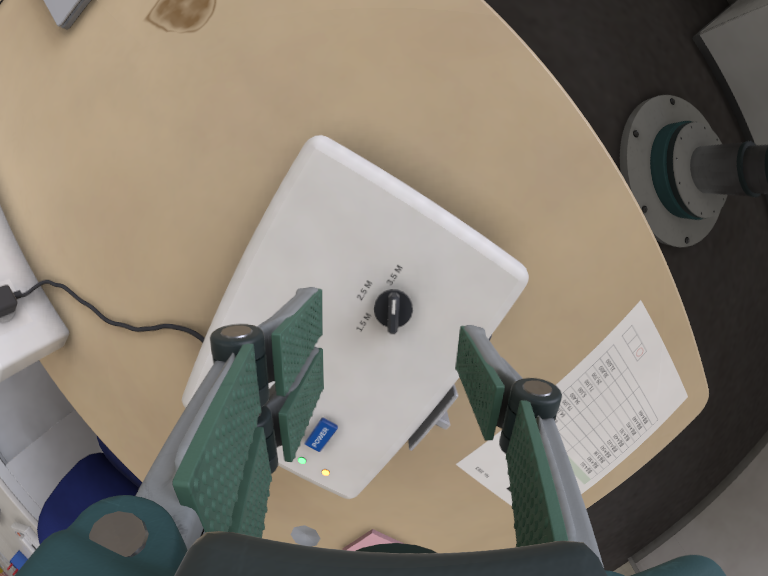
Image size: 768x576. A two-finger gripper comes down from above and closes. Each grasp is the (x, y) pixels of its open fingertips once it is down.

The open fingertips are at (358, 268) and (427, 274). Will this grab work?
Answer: No

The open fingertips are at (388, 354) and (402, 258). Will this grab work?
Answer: Yes

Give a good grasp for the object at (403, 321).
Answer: [[359, 309], [427, 308]]

